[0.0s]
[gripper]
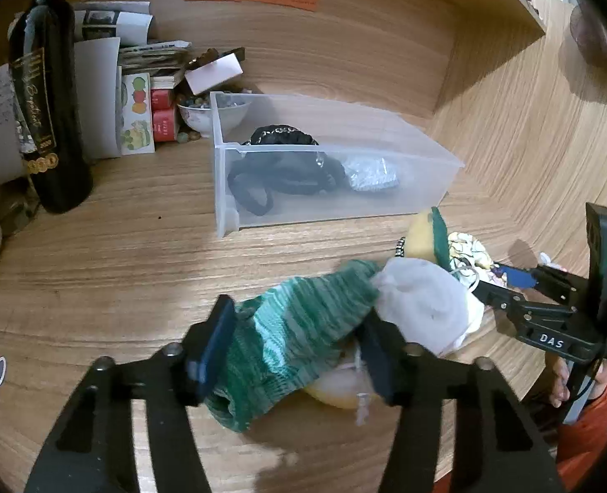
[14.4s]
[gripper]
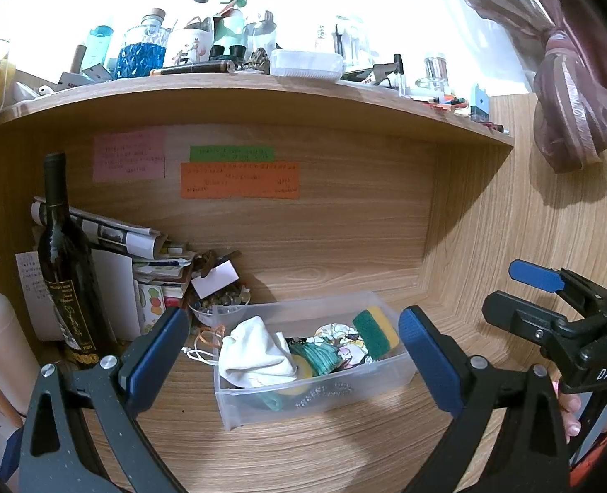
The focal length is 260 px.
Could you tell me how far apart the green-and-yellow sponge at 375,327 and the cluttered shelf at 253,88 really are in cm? 28.8
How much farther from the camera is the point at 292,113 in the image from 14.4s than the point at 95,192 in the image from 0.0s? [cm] 9.7
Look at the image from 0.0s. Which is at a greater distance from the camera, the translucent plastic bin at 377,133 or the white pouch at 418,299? translucent plastic bin
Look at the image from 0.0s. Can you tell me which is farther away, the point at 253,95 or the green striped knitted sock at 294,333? point at 253,95
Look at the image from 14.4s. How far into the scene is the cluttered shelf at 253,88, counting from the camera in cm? 18.8
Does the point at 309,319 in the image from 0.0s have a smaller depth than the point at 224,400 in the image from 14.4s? yes
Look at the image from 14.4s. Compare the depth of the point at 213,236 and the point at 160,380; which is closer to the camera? point at 160,380
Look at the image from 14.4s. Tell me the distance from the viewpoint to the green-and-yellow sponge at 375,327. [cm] 29.3
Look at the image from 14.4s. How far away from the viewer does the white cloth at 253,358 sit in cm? 21.8
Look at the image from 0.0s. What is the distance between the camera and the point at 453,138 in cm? 43.8
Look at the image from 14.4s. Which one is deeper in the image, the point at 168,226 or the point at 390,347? point at 168,226
